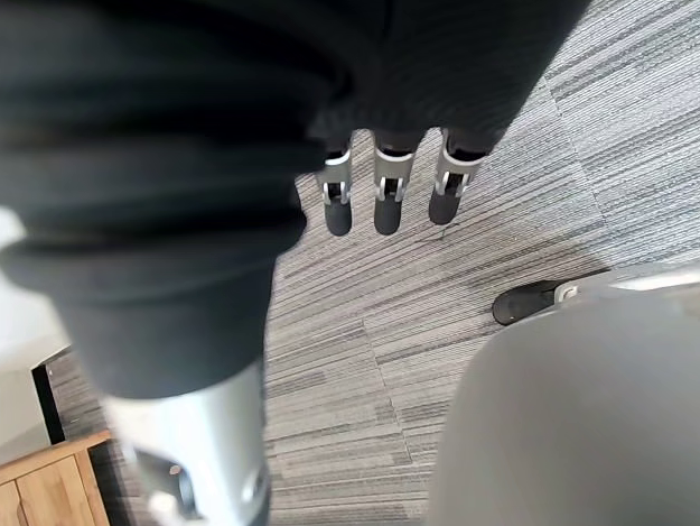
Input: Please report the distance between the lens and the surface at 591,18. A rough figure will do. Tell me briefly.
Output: Roughly 55 cm from the viewpoint.
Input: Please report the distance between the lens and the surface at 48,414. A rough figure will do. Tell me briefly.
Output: Roughly 118 cm from the viewpoint.
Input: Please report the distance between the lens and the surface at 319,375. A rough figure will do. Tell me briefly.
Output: Roughly 79 cm from the viewpoint.
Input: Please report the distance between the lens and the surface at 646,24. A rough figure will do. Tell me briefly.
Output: Roughly 52 cm from the viewpoint.
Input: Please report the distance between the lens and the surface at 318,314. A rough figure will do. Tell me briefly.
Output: Roughly 78 cm from the viewpoint.
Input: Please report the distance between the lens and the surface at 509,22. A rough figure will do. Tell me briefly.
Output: Roughly 6 cm from the viewpoint.
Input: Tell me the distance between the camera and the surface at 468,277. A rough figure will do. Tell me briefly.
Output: 62 cm or so.
